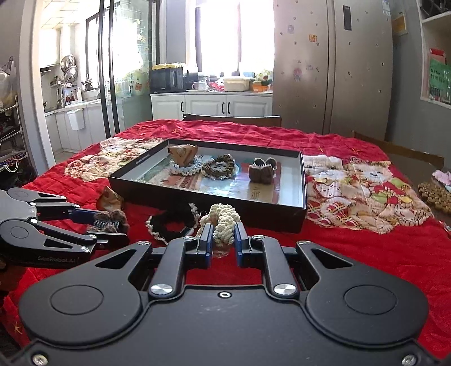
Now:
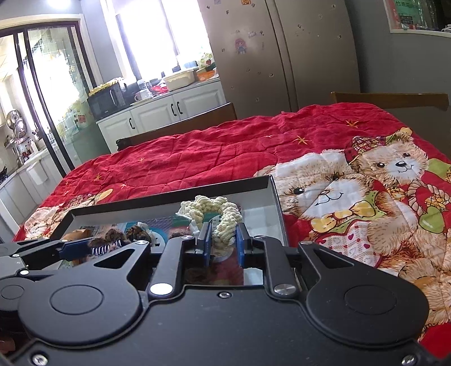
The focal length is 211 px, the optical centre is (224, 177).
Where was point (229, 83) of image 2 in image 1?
[279, 101]
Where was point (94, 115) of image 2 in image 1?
[151, 87]
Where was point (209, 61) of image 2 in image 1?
[266, 77]
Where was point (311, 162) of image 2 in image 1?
[322, 158]
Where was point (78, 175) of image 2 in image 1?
[151, 126]
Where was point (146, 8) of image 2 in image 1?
[225, 11]
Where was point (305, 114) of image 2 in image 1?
[328, 138]
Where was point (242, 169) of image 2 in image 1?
hidden
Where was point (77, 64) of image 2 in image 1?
[149, 37]
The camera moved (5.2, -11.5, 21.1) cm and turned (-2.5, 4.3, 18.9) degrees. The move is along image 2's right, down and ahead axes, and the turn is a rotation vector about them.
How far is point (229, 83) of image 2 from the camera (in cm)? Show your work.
Same point in image 1: (279, 101)
Lens distortion: too large to triangulate
Estimated depth ~ 120.1 cm
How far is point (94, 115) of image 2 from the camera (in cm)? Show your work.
Same point in image 1: (151, 87)
Lens distortion: too large to triangulate
Estimated depth ~ 181.5 cm
